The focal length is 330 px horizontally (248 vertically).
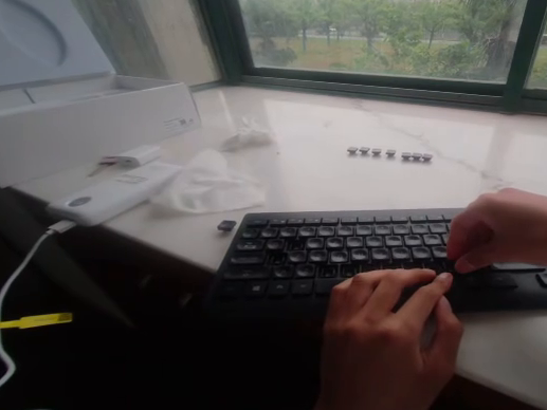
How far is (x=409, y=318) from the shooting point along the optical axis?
0.22 meters

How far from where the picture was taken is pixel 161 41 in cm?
187.7

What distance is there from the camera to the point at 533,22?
474 millimetres

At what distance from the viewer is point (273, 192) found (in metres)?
0.48

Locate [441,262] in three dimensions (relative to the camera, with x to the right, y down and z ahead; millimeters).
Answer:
(150, 72, 280)

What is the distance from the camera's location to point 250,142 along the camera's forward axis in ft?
2.14

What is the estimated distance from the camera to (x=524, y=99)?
2.000ft

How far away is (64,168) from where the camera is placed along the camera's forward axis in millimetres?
681

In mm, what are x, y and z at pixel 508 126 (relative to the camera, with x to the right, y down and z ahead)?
(489, -213, 570)

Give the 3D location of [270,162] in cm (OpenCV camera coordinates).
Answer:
(-0.2, -9.4, 57.3)

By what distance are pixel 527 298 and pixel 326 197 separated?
269mm

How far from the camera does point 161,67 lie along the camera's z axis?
6.620 feet

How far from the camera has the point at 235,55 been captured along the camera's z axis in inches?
43.60
